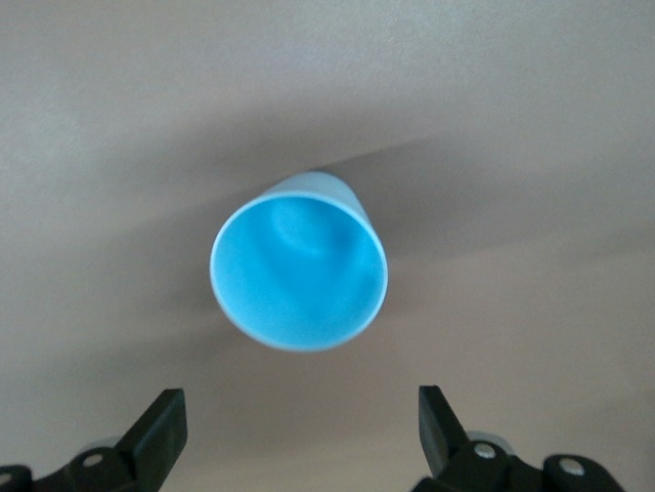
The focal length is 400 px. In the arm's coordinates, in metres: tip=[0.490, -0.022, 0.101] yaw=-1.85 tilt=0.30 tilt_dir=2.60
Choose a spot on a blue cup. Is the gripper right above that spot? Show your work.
Blue cup: pixel (299, 274)
Where the gripper would land: (310, 352)
Offset right in the picture ≈ -0.012 m
Offset up in the picture ≈ 0.013 m
Picture right, in the arm's axes = (cos(yaw), sin(yaw)) = (cos(-1.85), sin(-1.85)) = (-0.276, -0.961)
Picture up, in the arm's axes = (-sin(yaw), cos(yaw)) = (0.961, -0.276)
Move = offset right · picture right + offset up · picture up = -0.012 · (-0.276, -0.961) + 0.013 · (0.961, -0.276) = (0.016, 0.008) m
Target = tip + move = (0.490, -0.022) + (0.016, 0.008) = (0.506, -0.014) m
Length of the move = √(0.016² + 0.008²) = 0.018 m
Lined up (within 0.02 m)? 0.018 < 0.02, so yes
